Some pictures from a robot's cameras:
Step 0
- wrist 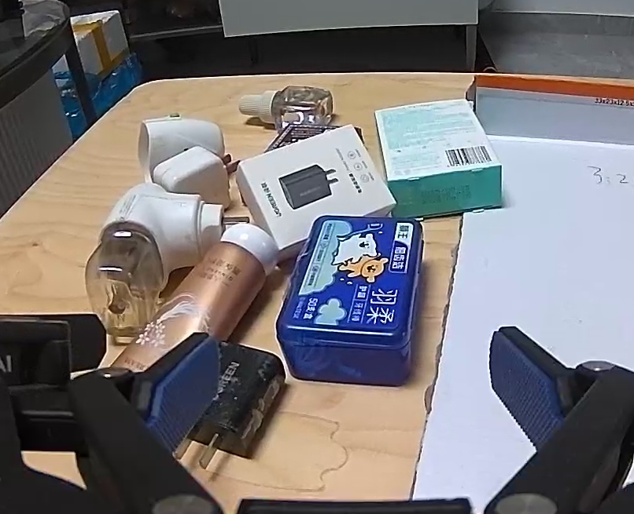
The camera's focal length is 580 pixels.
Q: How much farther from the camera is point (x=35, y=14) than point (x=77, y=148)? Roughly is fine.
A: 25 cm
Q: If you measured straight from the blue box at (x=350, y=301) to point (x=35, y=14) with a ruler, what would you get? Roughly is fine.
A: 75 cm
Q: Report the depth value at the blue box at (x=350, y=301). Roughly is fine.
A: 25 cm
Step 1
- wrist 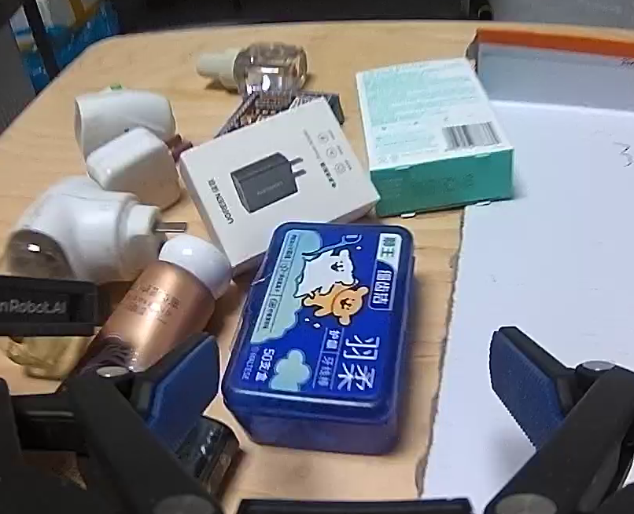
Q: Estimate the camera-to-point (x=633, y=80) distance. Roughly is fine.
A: 30 cm
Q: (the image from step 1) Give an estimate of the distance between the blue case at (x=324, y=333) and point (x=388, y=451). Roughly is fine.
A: 5 cm
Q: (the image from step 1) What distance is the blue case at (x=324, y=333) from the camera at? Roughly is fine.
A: 19 cm
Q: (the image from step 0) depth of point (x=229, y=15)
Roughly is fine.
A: 127 cm
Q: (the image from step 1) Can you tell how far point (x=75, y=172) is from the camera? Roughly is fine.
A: 35 cm
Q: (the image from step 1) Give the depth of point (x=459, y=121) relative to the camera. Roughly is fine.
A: 27 cm
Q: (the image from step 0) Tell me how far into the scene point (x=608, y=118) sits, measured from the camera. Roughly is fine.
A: 38 cm
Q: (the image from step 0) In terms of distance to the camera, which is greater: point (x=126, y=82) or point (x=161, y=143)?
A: Point (x=126, y=82)
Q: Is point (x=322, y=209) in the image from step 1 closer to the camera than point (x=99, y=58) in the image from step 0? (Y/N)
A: Y
